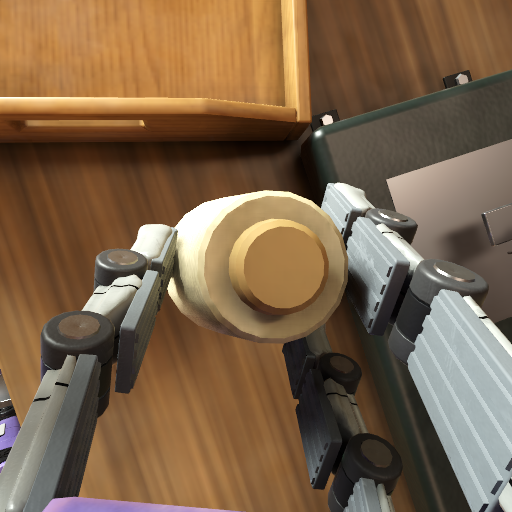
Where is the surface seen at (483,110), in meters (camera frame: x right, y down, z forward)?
(0.162, -0.104, 0.306)

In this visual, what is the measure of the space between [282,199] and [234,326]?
3.1cm

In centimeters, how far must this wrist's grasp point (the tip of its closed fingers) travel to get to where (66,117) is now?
18.8

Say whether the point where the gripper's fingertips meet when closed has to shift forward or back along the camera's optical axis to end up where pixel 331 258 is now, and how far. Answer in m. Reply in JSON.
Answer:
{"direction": "back", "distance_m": 0.046}

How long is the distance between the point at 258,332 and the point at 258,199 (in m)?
0.030

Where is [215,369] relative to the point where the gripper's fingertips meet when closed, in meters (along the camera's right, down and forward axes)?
(-0.026, 0.076, 0.183)

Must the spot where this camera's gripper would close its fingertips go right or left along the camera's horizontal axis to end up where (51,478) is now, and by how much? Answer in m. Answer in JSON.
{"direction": "left", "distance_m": 0.024}

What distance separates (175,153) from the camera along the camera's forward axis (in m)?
0.327

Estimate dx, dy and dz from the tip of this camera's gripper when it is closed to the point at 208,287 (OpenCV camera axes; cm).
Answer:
(-0.6, -0.4, -5.0)

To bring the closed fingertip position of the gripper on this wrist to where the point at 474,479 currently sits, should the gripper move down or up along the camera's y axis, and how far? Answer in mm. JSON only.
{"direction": "down", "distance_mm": 21}

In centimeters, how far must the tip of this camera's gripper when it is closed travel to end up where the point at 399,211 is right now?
18.7

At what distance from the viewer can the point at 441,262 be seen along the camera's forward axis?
0.309ft

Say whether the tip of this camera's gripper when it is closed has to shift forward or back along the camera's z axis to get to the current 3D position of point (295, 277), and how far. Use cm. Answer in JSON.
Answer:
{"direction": "back", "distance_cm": 5.7}

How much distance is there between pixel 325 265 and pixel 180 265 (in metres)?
0.060

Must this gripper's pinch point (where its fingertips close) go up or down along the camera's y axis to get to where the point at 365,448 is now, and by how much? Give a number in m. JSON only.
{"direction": "down", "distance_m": 0.040}

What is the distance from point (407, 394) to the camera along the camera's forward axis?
0.297 meters

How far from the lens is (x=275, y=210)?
0.325 feet

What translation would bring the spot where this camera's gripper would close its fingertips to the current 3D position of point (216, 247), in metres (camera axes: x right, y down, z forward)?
(-0.004, -0.013, -0.050)

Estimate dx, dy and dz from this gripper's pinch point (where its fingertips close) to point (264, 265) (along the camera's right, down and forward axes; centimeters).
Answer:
(0.7, -0.9, -5.8)

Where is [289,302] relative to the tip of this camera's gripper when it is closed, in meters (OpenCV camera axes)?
(0.012, -0.001, -0.058)
